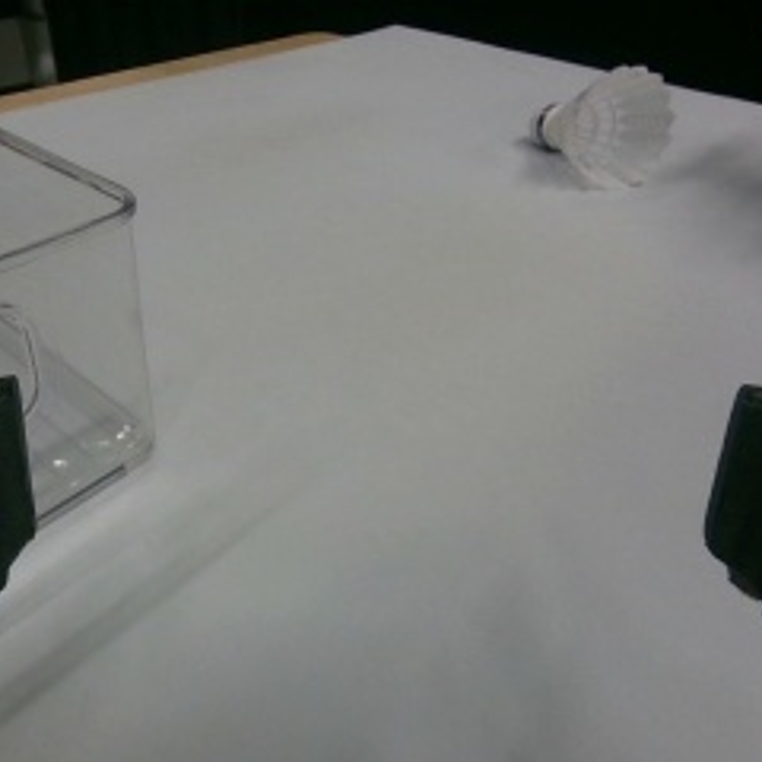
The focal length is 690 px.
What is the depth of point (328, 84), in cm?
50.1
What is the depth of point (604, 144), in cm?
38.5
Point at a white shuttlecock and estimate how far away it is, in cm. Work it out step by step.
Position in the image: (604, 128)
Opposite edges: (586, 89), (639, 183)
Apparent span = sqrt((639 - 586)^2 + (183 - 89)^2) = 108 px
Physical span: about 6.1 cm
Distance from the camera = focal length * physical span / apparent span = 690 * 6.1 / 108 = 39.0 cm
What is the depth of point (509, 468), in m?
0.209
